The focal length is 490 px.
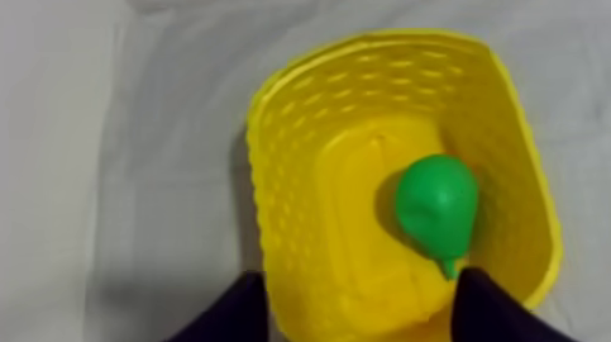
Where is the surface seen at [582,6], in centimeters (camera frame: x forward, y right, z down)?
(44.8, 29.6, -18.2)

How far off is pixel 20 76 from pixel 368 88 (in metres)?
0.326

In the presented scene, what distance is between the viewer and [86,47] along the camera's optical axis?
50.1cm

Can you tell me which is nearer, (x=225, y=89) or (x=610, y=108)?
(x=610, y=108)

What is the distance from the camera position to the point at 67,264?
0.449 m

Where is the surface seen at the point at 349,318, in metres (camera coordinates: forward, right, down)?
(0.395, 0.036, 0.123)

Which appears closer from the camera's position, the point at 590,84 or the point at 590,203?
the point at 590,203

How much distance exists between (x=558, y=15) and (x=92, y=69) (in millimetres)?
515

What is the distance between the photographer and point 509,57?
1.466 feet

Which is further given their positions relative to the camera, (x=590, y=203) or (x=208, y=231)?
(x=208, y=231)

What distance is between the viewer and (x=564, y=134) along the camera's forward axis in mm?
407

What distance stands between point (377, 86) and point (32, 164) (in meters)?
0.329

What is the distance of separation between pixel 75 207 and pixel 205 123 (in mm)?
164

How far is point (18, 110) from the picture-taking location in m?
0.398

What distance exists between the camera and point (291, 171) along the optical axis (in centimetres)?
40.6

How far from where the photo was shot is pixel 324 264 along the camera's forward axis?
407mm

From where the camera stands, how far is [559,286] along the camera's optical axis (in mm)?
361

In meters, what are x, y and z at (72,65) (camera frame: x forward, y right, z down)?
(0.479, -0.253, -0.115)

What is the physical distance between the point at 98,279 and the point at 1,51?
0.245 metres

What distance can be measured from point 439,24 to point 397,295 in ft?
0.905

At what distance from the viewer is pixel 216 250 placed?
446 mm

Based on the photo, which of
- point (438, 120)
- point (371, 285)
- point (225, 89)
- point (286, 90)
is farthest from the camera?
point (225, 89)

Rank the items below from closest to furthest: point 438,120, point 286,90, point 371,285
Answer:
point 286,90 < point 371,285 < point 438,120
